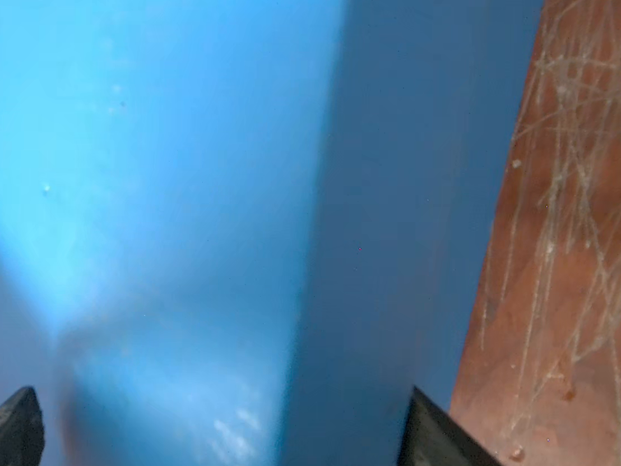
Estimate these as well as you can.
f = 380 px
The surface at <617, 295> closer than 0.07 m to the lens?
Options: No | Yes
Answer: No
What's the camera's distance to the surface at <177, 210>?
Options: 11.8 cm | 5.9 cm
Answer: 5.9 cm
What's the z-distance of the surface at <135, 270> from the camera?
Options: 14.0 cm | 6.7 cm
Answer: 6.7 cm
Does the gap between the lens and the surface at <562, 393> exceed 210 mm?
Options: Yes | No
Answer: No
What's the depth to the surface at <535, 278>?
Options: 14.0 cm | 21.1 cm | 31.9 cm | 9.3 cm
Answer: 14.0 cm
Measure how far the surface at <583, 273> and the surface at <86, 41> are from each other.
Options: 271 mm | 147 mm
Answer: 147 mm
